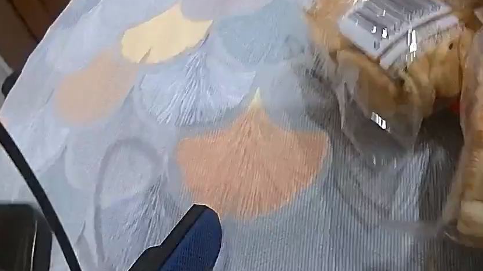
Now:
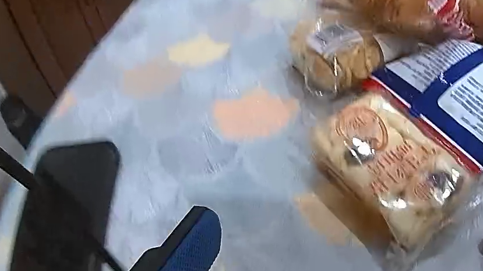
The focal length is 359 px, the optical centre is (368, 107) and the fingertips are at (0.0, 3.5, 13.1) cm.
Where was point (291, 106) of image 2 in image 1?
[313, 147]
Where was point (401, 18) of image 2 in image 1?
out of view
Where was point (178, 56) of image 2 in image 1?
[135, 46]
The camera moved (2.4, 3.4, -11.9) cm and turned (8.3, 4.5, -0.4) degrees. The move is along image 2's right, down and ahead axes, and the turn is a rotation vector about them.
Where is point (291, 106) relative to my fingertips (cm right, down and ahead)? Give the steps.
In image 1: (313, 147)
Lens distortion: small
Without the rotation = (313, 147) rotated by (-8.3, -4.5, 0.4) degrees = (281, 201)
Shift in y = 201 − 106 = 95 px
Pixels from centre = 201 − 107 = 94 px
Depth = (focal length × move down − pixels from centre × move ahead) / shift = (359 × 3.4 − 94 × (-11.9)) / 95 = (1220.6 − (-1118.6)) / 95 = 2339.2 / 95 = 24.6 cm
Right of the camera = (x − centre x) × depth / focal length = (291 − 368) × 24.6 / 359 = -5.3 cm
Down from the camera = (y − centre y) × depth / focal length = (106 − 107) × 24.6 / 359 = -0.1 cm
Offset = (right, down, depth) − fingertips = (-5.3, -0.1, 24.6) − (0.0, 3.5, 13.1) = (-5.3, -3.6, 11.5) cm
Between the fingers? no
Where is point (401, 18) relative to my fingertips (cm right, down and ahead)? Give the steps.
In image 1: out of view, so can't triangulate
Estimated depth ≈ 22.2 cm
Right of the camera ≈ 2.1 cm
Down from the camera ≈ -5.7 cm
Offset = (right, down, depth) − fingertips = (2.1, -5.7, 22.2) − (0.0, 3.5, 13.1) = (2.1, -9.2, 9.1) cm
Between the fingers? no
